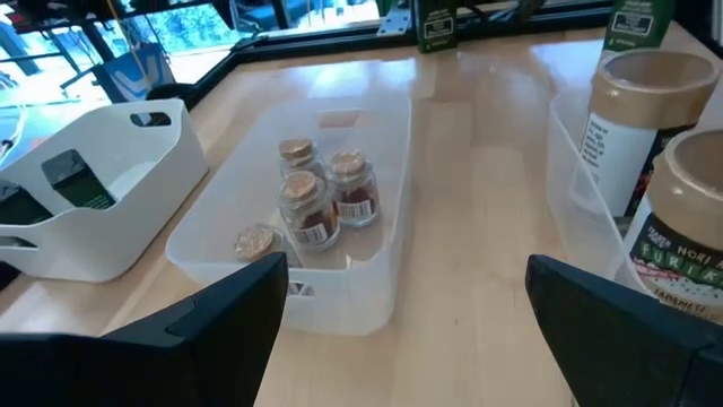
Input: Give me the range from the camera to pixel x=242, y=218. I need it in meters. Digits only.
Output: 0.309
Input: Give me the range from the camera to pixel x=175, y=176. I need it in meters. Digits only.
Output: 0.383
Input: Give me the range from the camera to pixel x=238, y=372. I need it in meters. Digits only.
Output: 0.076
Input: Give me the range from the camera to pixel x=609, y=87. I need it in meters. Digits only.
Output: 0.213
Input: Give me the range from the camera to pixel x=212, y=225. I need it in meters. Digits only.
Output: 0.269
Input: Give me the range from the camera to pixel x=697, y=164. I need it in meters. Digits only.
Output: 0.153
